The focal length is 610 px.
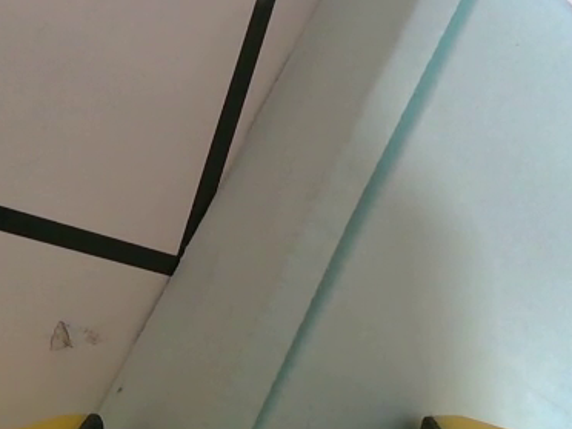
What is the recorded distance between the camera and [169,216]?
0.113 meters

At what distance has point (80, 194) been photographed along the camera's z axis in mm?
105

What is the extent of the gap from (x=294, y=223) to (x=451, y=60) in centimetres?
3.4

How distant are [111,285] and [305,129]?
0.045 m

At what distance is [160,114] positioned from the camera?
111 millimetres

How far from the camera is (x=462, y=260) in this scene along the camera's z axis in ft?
0.312

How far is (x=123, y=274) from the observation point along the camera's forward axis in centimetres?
11.0

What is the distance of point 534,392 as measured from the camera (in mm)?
107

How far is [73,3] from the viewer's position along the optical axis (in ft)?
0.332

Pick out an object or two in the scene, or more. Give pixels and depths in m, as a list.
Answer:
- folded-up side wall (302, 248): 0.081 m
- box (485, 248): 0.097 m

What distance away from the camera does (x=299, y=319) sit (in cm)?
8.0

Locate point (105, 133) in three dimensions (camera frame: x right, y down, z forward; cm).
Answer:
(-3.2, -1.4, 10.6)

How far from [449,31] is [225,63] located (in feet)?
0.145

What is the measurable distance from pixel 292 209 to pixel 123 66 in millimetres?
44

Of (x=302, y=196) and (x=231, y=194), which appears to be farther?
(x=231, y=194)

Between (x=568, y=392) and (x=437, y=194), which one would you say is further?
(x=568, y=392)

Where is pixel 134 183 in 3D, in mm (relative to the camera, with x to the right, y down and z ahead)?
(-28, -6, 109)
